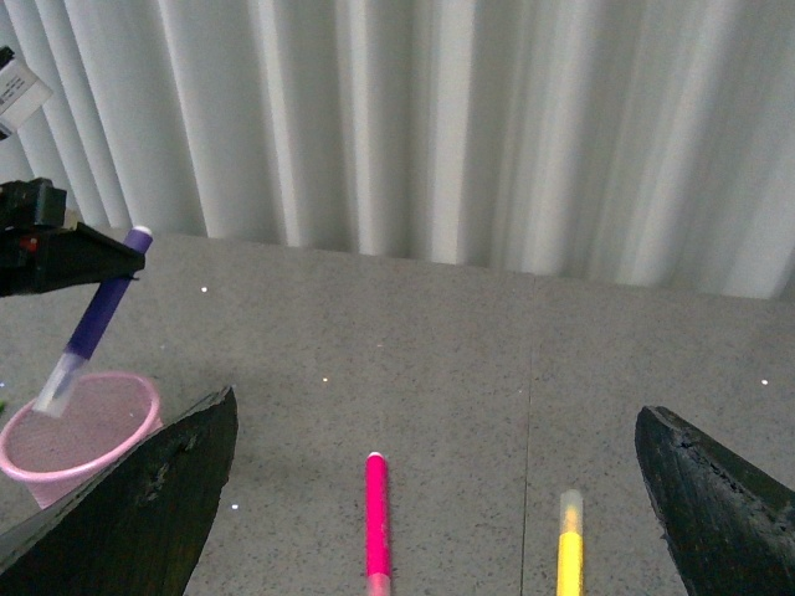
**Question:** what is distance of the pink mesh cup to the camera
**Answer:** 33.2 cm

